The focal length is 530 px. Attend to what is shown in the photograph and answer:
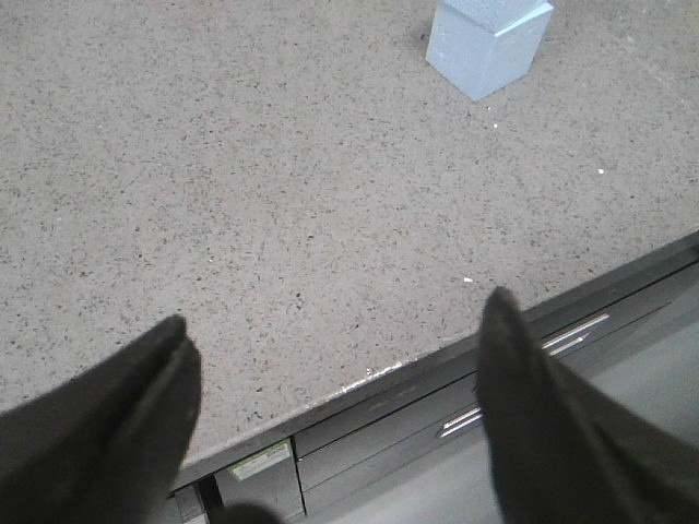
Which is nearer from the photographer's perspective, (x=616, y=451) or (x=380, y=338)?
(x=616, y=451)

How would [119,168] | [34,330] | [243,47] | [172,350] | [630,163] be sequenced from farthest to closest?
[243,47]
[630,163]
[119,168]
[34,330]
[172,350]

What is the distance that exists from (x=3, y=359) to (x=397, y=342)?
0.703ft

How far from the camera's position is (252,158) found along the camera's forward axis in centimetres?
37.2

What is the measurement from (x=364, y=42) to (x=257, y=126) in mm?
124

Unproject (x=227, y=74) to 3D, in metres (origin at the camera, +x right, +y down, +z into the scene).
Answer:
(-0.094, -0.125, 0.414)

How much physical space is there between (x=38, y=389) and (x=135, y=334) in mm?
54

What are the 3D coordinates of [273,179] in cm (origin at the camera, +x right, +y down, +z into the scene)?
(-5.2, -3.9, 36.3)

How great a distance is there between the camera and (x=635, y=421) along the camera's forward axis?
0.253ft

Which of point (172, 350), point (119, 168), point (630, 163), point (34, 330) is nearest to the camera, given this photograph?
point (172, 350)

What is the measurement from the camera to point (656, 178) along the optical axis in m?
0.379

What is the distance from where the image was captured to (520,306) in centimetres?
32.2

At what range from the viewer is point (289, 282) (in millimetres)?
324

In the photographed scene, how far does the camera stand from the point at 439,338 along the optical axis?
1.013 ft

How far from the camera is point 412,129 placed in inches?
15.46

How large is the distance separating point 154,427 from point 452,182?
306 mm

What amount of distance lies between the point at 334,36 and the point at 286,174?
14.8 centimetres

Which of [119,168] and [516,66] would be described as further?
[516,66]

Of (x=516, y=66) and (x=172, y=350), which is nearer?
(x=172, y=350)

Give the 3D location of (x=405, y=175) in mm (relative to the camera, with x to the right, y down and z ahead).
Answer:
(38, -43, 371)

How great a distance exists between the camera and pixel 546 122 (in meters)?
0.402

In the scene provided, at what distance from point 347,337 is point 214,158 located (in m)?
0.158

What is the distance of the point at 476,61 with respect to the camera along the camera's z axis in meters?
0.387
